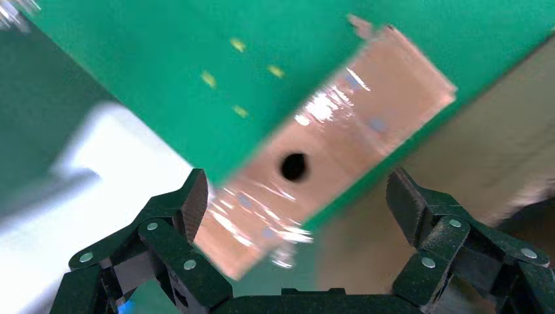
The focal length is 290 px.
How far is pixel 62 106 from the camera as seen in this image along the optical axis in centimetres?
50.7

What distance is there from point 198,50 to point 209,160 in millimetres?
172

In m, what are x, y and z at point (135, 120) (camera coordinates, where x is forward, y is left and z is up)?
(0.484, 0.246, 0.067)

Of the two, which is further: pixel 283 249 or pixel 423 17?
pixel 283 249

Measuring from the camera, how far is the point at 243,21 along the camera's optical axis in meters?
0.387

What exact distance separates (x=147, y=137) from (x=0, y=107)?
0.311m

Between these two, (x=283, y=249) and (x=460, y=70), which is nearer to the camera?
(x=460, y=70)

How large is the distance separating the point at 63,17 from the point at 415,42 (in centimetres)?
52.2

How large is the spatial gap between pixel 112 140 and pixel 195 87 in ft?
0.664

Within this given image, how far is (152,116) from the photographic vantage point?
47.0 cm

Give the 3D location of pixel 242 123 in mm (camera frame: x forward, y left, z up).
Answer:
(438, 57, 57)

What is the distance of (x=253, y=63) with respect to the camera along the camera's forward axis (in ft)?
1.321

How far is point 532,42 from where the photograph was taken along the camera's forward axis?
32.6 centimetres

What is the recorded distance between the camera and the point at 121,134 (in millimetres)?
501

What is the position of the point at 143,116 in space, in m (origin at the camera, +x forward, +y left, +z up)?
(0.474, 0.227, 0.073)

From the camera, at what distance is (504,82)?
1.110 ft

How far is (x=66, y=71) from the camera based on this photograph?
0.480 meters

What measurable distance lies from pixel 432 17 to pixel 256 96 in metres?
0.243

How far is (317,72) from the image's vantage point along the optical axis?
0.388m

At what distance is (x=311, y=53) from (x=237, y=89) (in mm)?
119

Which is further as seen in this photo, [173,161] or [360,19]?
[173,161]
